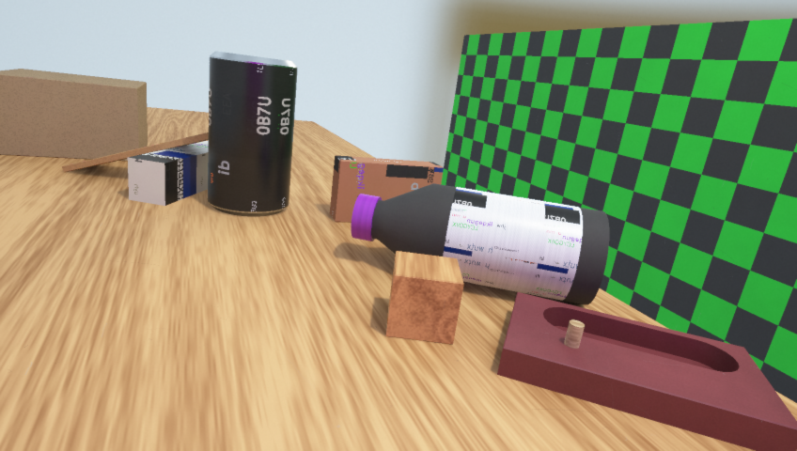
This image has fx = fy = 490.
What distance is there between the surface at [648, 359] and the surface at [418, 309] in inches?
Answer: 4.2
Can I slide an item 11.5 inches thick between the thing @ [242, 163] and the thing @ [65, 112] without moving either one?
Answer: No
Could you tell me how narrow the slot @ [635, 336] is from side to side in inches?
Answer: 1.2
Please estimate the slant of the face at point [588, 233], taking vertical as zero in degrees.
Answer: 44
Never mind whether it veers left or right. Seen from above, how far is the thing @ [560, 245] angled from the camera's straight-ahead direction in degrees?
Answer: 81
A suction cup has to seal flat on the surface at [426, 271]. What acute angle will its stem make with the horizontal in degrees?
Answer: 90
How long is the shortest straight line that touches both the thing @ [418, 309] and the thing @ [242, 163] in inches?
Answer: 6.6
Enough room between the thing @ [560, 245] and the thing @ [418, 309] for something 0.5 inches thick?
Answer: Yes
